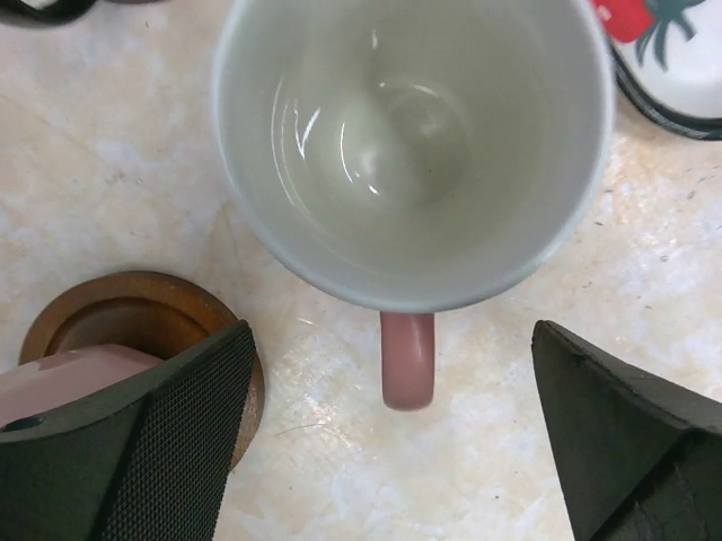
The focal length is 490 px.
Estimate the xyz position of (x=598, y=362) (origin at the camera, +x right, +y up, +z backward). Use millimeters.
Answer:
(53, -20, -105)

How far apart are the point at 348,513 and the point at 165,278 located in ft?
0.464

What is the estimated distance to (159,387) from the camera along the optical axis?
0.312 ft

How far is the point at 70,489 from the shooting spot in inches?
2.64

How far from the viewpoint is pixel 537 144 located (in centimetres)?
12.0

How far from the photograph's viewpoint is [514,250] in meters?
0.105

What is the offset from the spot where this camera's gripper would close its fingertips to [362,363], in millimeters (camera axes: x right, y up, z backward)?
(-9, -23, -75)

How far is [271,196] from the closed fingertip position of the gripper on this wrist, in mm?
61

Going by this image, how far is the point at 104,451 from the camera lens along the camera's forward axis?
7.4 centimetres

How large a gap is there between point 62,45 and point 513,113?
0.628 feet

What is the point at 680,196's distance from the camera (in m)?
0.198

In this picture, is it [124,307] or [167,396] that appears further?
[124,307]

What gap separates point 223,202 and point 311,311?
0.061 metres

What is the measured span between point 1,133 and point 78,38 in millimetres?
54

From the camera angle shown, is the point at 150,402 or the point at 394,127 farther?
the point at 394,127

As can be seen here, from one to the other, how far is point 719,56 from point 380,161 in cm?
14.2

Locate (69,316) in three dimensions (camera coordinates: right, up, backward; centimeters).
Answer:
(-12.8, -2.0, -22.1)

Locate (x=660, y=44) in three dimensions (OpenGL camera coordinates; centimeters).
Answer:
(11.9, 9.0, -18.5)

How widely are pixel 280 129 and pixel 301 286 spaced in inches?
4.34

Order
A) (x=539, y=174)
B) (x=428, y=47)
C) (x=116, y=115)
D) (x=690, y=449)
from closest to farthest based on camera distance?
(x=690, y=449) → (x=539, y=174) → (x=428, y=47) → (x=116, y=115)

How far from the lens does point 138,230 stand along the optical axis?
8.75 inches

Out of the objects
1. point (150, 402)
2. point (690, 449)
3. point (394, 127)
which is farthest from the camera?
point (394, 127)

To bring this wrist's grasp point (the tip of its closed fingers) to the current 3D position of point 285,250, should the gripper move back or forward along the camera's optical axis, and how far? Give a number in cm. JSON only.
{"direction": "back", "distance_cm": 4.7}

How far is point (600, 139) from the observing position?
0.095m

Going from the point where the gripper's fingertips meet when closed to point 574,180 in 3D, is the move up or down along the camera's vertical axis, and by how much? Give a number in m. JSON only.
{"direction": "up", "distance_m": 0.038}

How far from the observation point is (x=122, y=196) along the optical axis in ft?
0.723

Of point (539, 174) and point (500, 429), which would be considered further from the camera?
point (500, 429)
